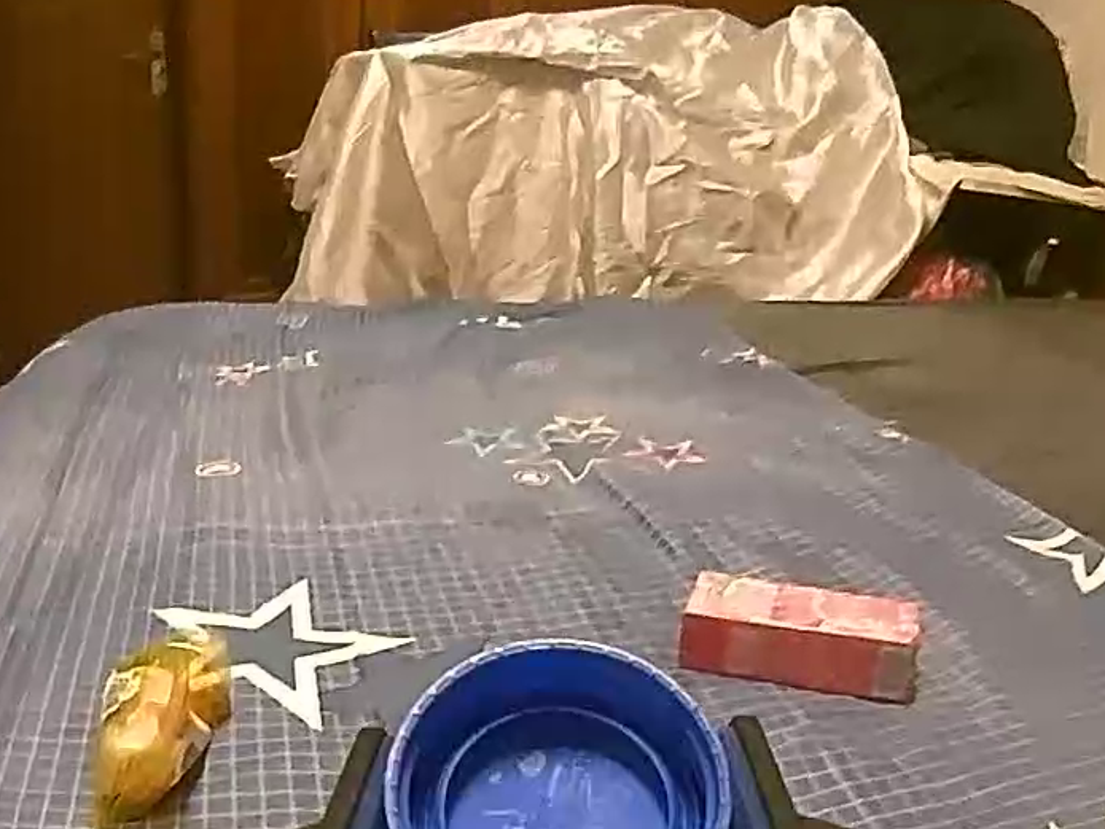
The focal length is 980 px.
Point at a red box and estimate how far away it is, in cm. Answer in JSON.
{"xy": [804, 637], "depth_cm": 49.0}
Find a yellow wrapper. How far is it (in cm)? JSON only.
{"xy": [167, 694], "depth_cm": 39.2}
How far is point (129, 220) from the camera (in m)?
2.274
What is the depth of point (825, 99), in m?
1.642
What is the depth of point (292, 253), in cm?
174.9
